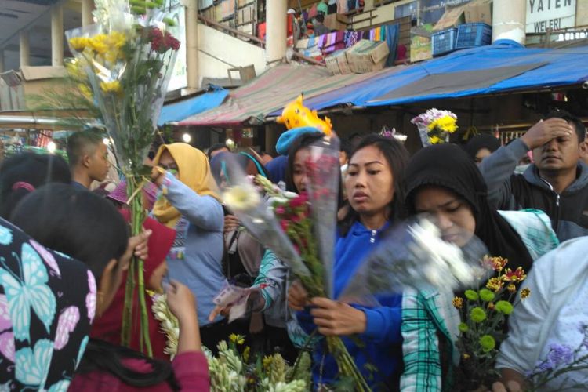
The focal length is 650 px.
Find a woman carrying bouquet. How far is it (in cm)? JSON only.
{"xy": [349, 255], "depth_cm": 218.6}
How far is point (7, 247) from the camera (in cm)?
130.1
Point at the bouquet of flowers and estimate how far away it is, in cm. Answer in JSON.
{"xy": [300, 230], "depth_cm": 170.6}
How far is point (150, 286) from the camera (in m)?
2.08
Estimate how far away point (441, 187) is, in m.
2.18
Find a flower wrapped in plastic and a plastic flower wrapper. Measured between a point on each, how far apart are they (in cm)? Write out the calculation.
Flower wrapped in plastic: pixel (416, 262), depth ~ 162.0 cm
Plastic flower wrapper: pixel (324, 200), depth ~ 169.8 cm
Difference in the image plane ~ 27.3 cm
Depth difference = 169.8 - 162.0 = 7.8 cm
Straight-line distance = sqrt(difference in the image plane**2 + depth difference**2) = sqrt(27.3**2 + 7.8**2) = 28.4 cm
